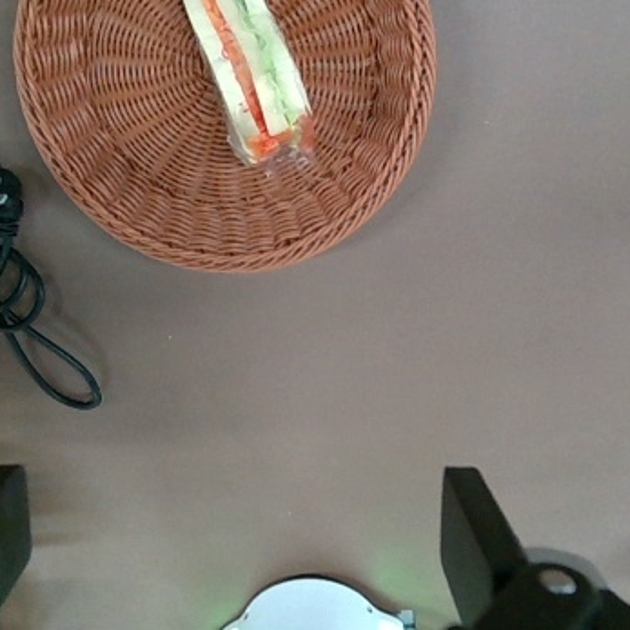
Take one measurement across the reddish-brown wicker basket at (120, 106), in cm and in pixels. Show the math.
Actual size ≈ 29.0 cm
Opposite edges: (15, 53), (433, 53)
Apparent size = 433 − 15 = 418 px
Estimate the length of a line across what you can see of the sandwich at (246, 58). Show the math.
Actual size ≈ 5.0 cm
Opposite edges: (211, 70), (285, 45)
Apparent size = √((285 − 211)² + (70 − 45)²) = 78 px
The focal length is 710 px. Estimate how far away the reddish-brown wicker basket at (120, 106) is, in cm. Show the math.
Depth = focal length × actual size / apparent size = 710 × 29.0 / 418 = 49.3 cm
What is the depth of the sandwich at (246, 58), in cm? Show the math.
Depth = focal length × actual size / apparent size = 710 × 5.0 / 78 = 45.5 cm
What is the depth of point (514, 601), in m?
0.100
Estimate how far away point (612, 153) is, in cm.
55.1
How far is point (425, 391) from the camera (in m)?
0.629
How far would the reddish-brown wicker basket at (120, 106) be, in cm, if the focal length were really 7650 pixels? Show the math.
Depth = focal length × actual size / apparent size = 7650 × 29.0 / 418 = 530.7 cm
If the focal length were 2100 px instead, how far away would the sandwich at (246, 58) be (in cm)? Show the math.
Depth = focal length × actual size / apparent size = 2100 × 5.0 / 78 = 134.6 cm
